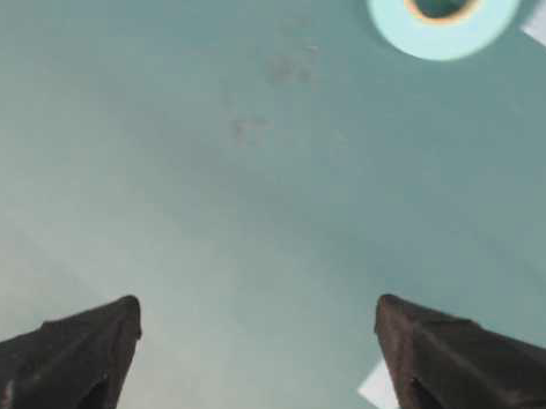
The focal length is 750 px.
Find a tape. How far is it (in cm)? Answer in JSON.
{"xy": [457, 35], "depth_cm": 26.9}
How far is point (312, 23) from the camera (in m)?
0.296
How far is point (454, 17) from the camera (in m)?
0.269
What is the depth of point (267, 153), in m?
0.314
